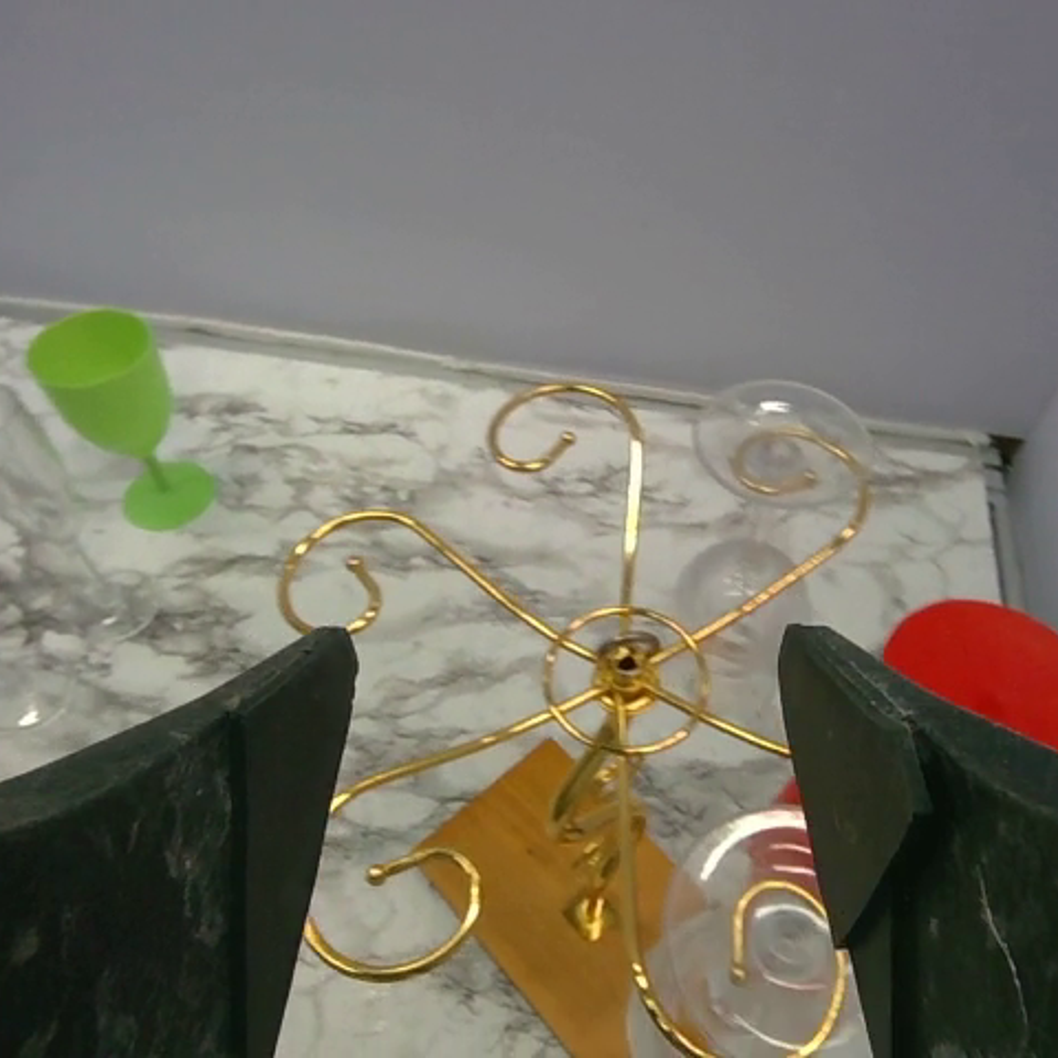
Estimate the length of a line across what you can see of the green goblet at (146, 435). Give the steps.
Real span ≈ 18.1 cm
Edge pixels: (69, 318), (199, 515)
Apparent span = sqrt((199 - 69)^2 + (515 - 318)^2) = 236 px
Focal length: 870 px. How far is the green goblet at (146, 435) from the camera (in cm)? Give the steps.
Distance = focal length * real span / apparent span = 870 * 18.1 / 236 = 66.7 cm
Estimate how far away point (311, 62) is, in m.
0.650
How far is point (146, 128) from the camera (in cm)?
71.6
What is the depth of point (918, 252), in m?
0.699
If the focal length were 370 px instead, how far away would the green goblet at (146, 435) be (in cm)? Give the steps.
Distance = focal length * real span / apparent span = 370 * 18.1 / 236 = 28.4 cm
